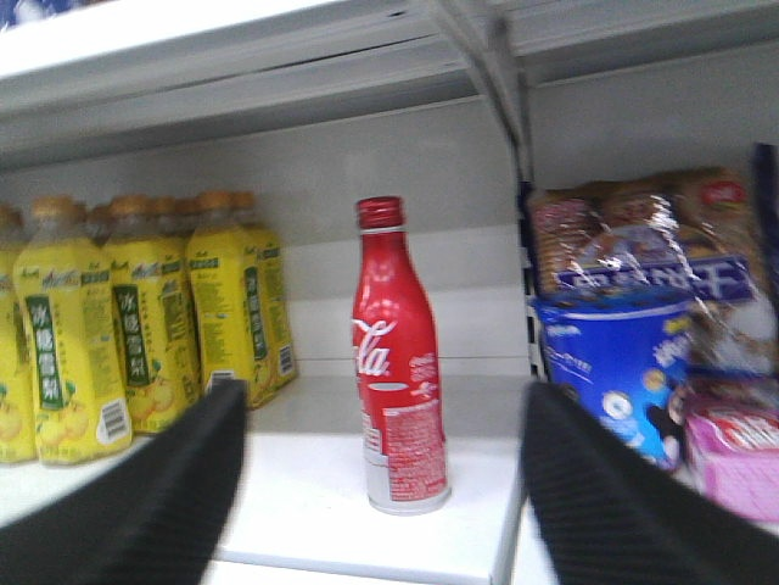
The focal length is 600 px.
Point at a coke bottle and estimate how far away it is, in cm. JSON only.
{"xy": [393, 326], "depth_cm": 34.8}
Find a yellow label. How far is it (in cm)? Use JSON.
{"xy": [63, 277], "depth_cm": 46.8}
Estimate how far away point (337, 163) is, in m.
0.659
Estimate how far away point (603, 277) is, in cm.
49.1
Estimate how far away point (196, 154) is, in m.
0.709
